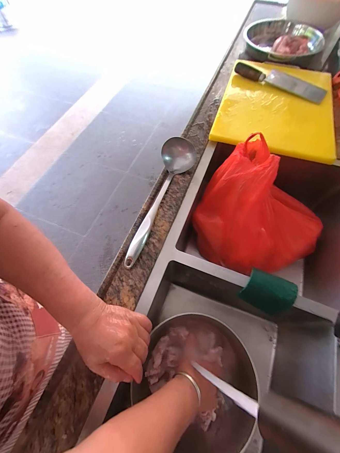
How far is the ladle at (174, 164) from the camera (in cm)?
47.3
